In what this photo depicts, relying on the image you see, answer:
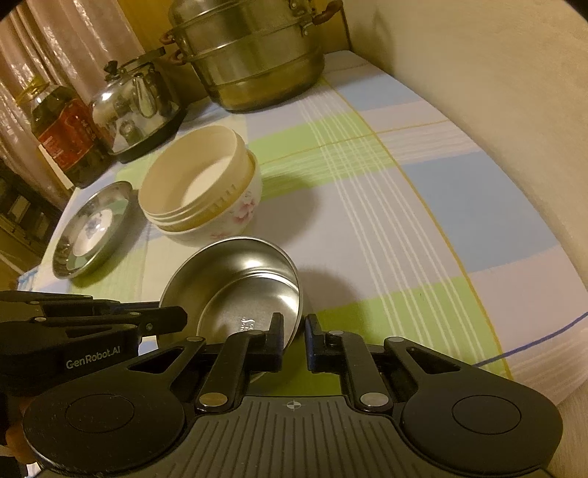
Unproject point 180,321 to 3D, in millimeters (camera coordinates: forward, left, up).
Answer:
(174, 76, -47)

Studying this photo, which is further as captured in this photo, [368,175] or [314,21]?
[314,21]

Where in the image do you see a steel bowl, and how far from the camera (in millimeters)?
[243,279], 206 millimeters

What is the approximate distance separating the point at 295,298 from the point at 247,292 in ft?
0.127

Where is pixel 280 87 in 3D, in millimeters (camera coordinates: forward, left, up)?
(428, 18, 292)

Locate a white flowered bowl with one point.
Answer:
[243, 217]

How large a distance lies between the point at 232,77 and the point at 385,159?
1.030 ft

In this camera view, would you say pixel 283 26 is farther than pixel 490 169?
Yes

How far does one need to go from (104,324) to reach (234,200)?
14.6 cm

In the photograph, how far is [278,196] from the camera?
0.313 metres

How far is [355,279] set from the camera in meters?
0.225

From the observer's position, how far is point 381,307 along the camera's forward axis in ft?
0.671

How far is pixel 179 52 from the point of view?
0.470 metres

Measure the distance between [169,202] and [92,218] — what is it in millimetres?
279

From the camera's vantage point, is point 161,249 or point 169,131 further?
point 169,131

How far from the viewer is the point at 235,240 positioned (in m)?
0.189

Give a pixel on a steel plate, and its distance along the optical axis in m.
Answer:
[121,191], 0.421 m

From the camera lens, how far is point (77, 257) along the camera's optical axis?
15.40 inches

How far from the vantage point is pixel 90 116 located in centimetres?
47.4

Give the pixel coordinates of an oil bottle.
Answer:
[63, 136]

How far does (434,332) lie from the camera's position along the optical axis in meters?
0.180
